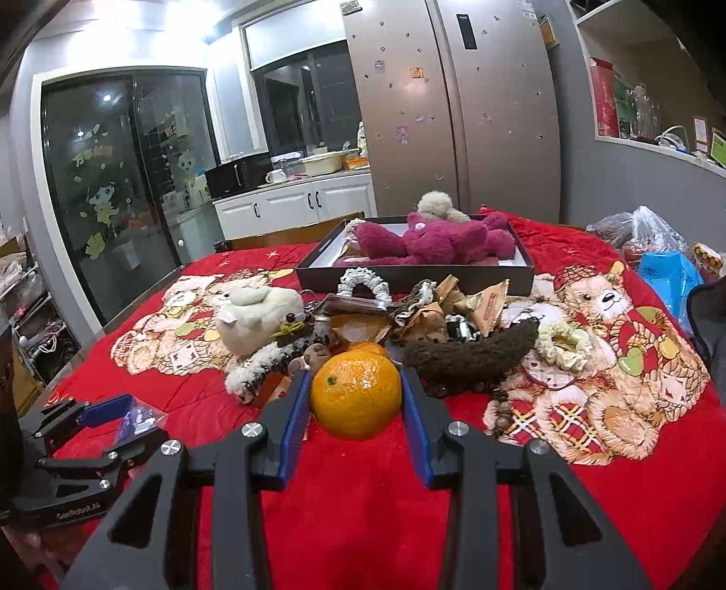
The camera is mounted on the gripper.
> In a depth image where larger numbers mean farther from the camera, which would have the larger value, the orange @ 356,388 or the magenta plush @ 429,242?
the magenta plush
> If you crop this photo from the bottom edge upward, is the orange @ 356,388 the last of the two to be cut away, compared with the magenta plush?
no
